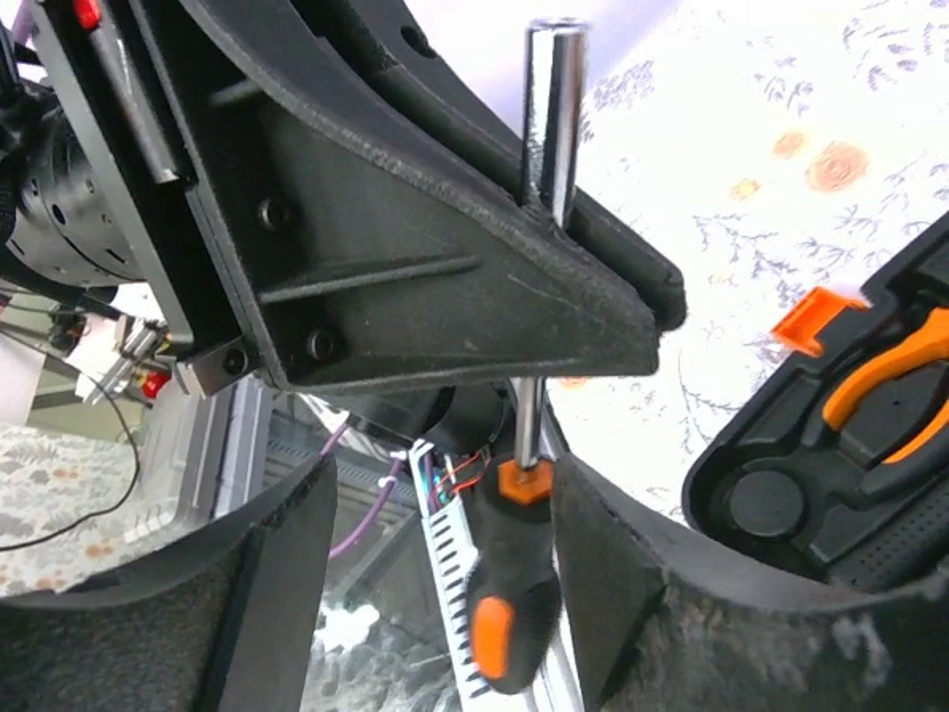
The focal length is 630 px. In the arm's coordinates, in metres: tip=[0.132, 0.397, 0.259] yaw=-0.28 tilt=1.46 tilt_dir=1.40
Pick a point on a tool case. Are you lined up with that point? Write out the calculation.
Tool case: at (824, 481)
Going straight down, the gripper lands at: (791, 618)
Error right in the picture ≈ 0.035 m
Error up in the picture ≈ 0.059 m
Picture right, in the arm's axes = (cos(yaw), sin(yaw)) = (cos(-0.28), sin(-0.28)) = (0.961, -0.276)
Picture up, in the arm's axes = (-sin(yaw), cos(yaw)) = (0.276, 0.961)
Move = error right × picture right + error up × picture up = 0.035 × (0.961, -0.276) + 0.059 × (0.276, 0.961) = (0.050, 0.047) m
New position = tip + move = (0.132, 0.397) + (0.050, 0.047) = (0.182, 0.444) m
Length of the move = √(0.050² + 0.047²) = 0.069 m
Lined up (within 0.02 m)? 0.069 ≥ 0.02, so no
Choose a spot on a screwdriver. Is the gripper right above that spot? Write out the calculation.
Screwdriver: at (515, 598)
Going straight down, the gripper lands at: (791, 618)
Error right in the picture ≈ -0.011 m
Error up in the picture ≈ -0.023 m (as if seen from straight overhead; perspective puts the point's pixel above the landing spot)
Picture right, in the arm's axes = (cos(yaw), sin(yaw)) = (cos(-0.28), sin(-0.28)) = (0.961, -0.276)
Picture up, in the arm's axes = (-sin(yaw), cos(yaw)) = (0.276, 0.961)
Move = error right × picture right + error up × picture up = -0.011 × (0.961, -0.276) + (-0.023) × (0.276, 0.961) = (-0.017, -0.019) m
New position = tip + move = (0.132, 0.397) + (-0.017, -0.019) = (0.115, 0.378) m
Length of the move = √((-0.017)² + (-0.019)²) = 0.025 m
Lined up (within 0.02 m)? 0.025 ≥ 0.02, so no
